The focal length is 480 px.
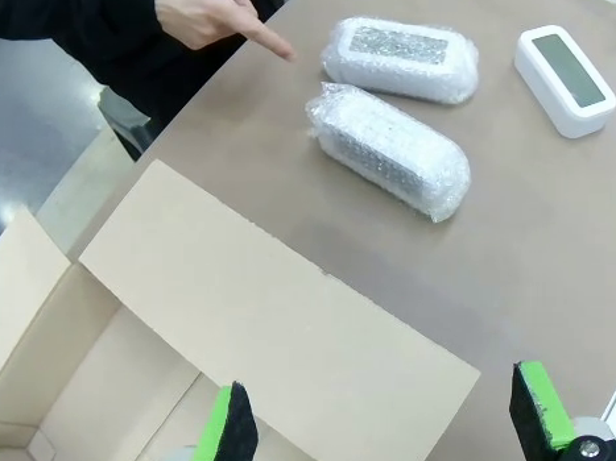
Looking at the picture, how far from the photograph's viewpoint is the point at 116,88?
731 mm

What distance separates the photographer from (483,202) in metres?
0.476

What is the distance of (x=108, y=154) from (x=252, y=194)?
1455 millimetres

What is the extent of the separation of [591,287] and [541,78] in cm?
24.2

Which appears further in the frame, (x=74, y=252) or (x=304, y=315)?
(x=74, y=252)

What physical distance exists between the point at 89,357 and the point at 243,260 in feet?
0.827

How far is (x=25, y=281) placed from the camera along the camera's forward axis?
0.420 metres

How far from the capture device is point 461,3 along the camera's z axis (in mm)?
587

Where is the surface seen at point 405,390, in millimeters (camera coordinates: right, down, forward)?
(69, 115, 323)

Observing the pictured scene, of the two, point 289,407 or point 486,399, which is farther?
point 486,399

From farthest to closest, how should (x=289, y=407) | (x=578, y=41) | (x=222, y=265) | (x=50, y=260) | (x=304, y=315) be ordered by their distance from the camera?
(x=578, y=41) > (x=50, y=260) > (x=222, y=265) > (x=304, y=315) > (x=289, y=407)

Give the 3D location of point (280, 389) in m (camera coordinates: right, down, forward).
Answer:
(-0.022, 0.117, 0.339)

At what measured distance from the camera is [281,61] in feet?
1.951

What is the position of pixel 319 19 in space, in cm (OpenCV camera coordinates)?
(1.2, -29.1, 61.4)

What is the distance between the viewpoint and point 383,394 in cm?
32.5

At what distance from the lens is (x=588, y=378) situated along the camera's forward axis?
1.283ft

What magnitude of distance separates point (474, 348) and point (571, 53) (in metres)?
0.361

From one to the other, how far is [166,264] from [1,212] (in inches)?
72.29

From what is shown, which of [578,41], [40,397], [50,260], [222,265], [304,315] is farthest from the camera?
[578,41]

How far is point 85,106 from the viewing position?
1.901 metres

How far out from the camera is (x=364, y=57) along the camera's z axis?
0.511m

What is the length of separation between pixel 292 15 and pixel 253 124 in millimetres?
191
